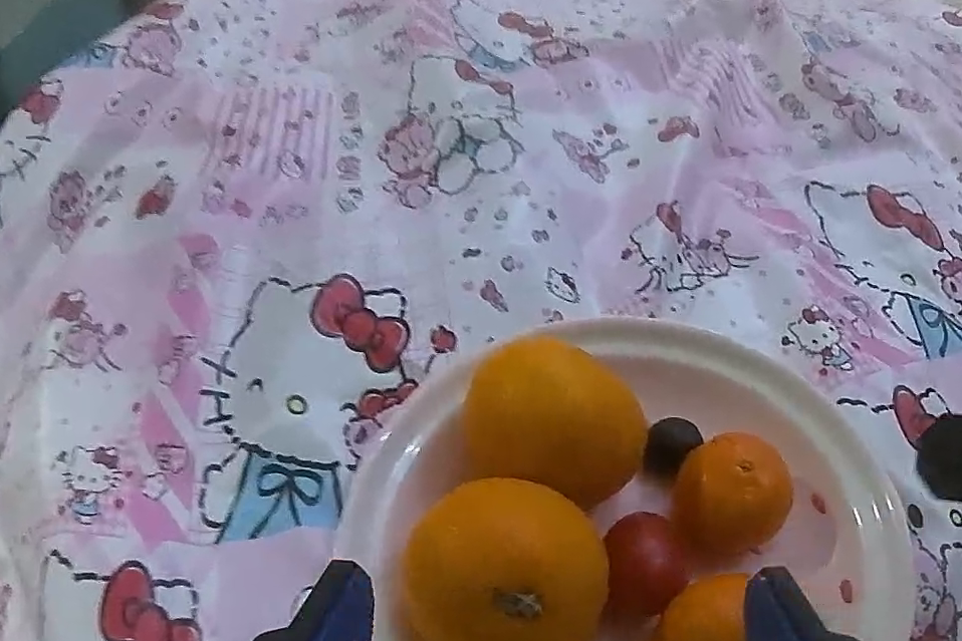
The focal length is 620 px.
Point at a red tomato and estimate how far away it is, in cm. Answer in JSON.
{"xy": [644, 546], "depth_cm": 19.5}
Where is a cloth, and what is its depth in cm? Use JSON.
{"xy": [471, 128], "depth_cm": 32.9}
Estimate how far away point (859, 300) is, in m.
0.283
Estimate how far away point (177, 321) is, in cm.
24.8
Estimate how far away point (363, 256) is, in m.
0.288
